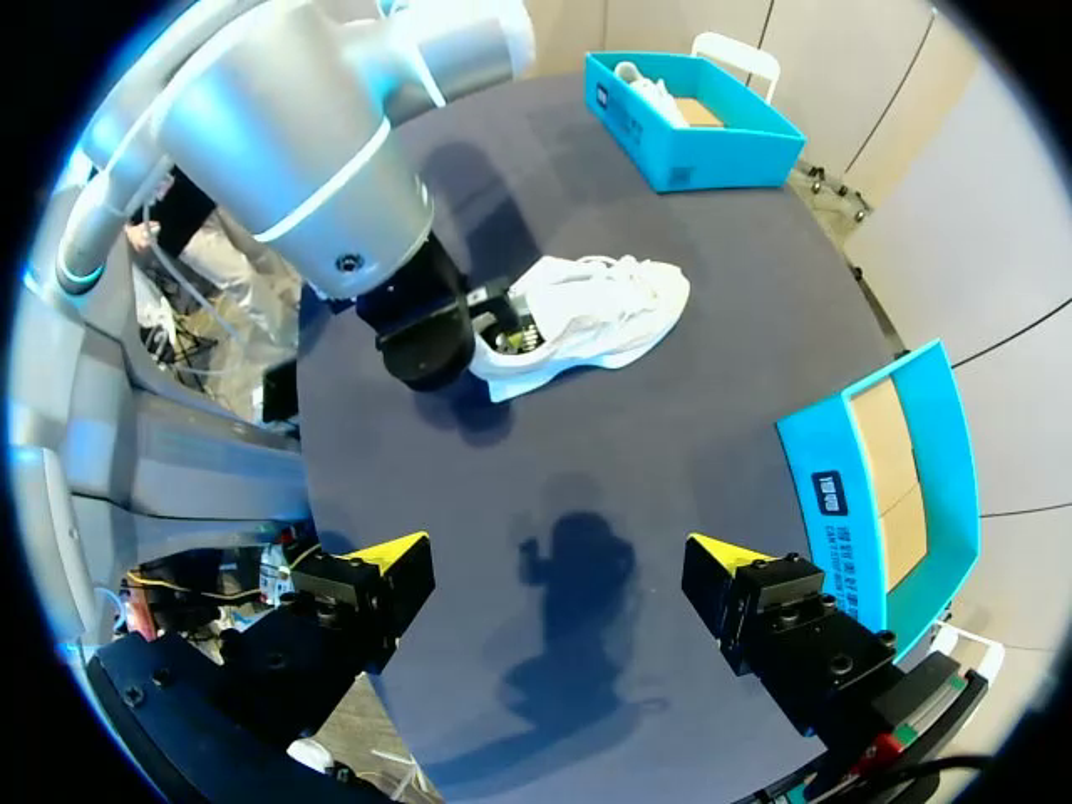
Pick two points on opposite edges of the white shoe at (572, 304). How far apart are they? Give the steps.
Real size ≈ 12.3 cm
Edge pixels: (560, 259), (590, 364)
Size in the image = sqrt((590 - 560)^2 + (364 - 259)^2) = 109 px
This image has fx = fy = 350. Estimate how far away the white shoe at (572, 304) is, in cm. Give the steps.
Distance from the camera = focal length * real size / size in the image = 350 * 12.3 / 109 = 39.5 cm
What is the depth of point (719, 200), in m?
0.490
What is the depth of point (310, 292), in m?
0.483
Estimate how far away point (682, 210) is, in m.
0.484
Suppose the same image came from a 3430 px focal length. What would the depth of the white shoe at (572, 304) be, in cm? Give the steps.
Distance from the camera = focal length * real size / size in the image = 3430 * 12.3 / 109 = 387.1 cm
